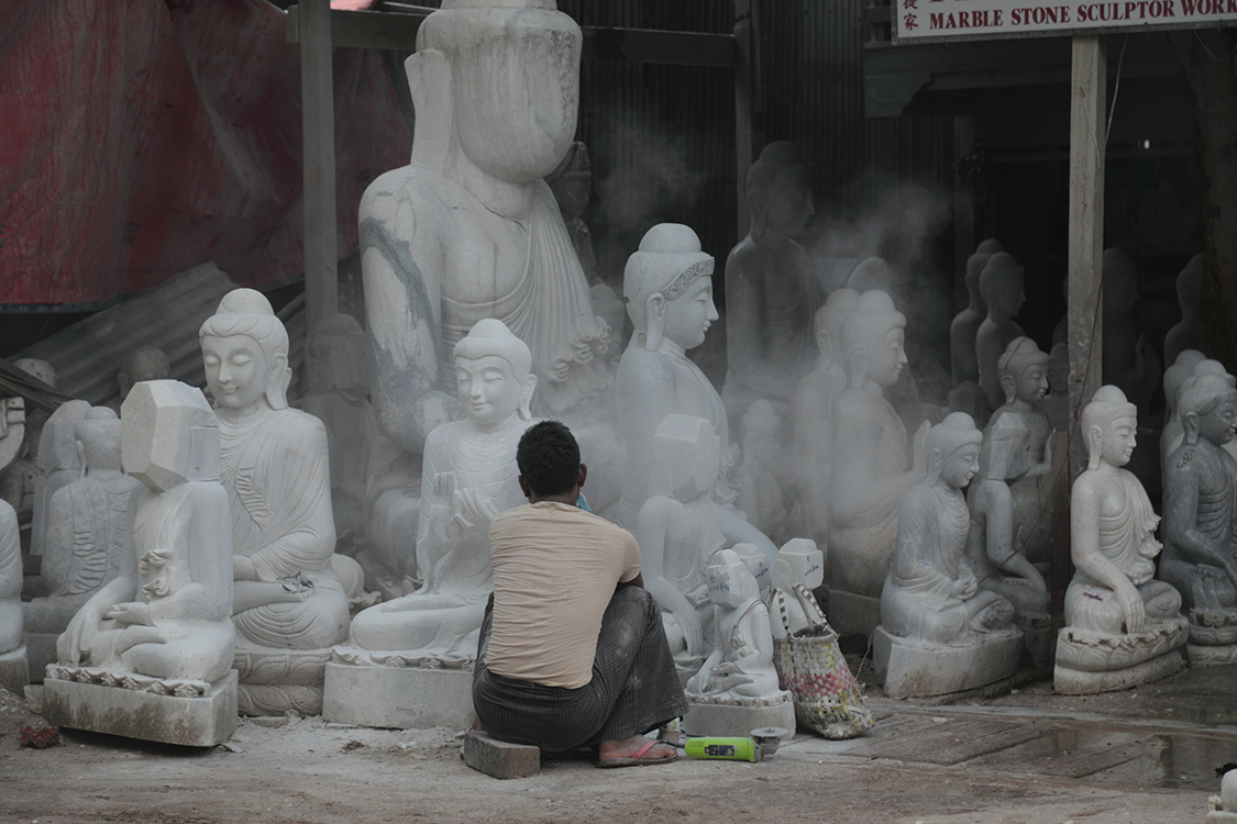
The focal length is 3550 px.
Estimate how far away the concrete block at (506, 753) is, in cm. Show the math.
Edges: (462, 747), (539, 768)
Physical size across the line of sight ≈ 25.5 cm
Size in pixels = √((539 - 462)² + (768 - 747)²) = 80 px
Depth = focal length · physical size / size in pixels = 3550 · 25.5 / 80 = 1131.6 cm
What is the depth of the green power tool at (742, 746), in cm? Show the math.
Edges: (684, 748), (786, 735)
Physical size across the line of sight ≈ 34.0 cm
Size in pixels = √((786 - 684)² + (748 - 735)²) = 103 px
Depth = focal length · physical size / size in pixels = 3550 · 34.0 / 103 = 1171.8 cm
